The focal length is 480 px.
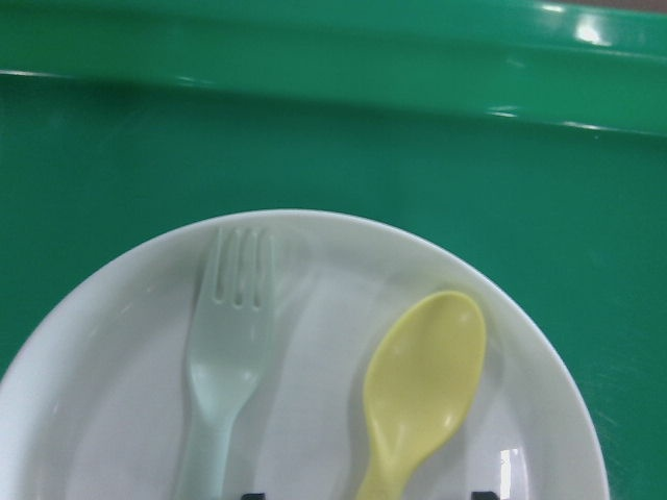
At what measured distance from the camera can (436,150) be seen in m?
0.165

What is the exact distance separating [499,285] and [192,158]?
0.113 meters

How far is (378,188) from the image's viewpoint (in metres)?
0.165

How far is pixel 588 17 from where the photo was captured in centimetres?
13.5

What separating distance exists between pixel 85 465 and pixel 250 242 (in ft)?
0.291

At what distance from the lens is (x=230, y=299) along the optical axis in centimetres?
15.4

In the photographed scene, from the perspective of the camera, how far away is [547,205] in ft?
0.542

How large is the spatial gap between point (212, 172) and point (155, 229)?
0.089 ft

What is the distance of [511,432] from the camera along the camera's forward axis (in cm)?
15.4

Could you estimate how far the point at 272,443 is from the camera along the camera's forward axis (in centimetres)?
15.5

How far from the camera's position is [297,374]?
0.514 feet

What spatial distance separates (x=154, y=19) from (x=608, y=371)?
18.1 centimetres

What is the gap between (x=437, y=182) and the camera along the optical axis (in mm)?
165

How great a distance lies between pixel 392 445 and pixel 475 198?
0.085m

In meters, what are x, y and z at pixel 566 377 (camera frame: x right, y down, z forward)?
(0.070, 0.038, 0.147)

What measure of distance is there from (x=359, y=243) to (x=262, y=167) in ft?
0.142

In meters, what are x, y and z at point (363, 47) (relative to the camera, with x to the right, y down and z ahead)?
(0.009, -0.061, 0.143)

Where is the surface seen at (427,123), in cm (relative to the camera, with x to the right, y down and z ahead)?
(3.2, -4.4, 16.5)
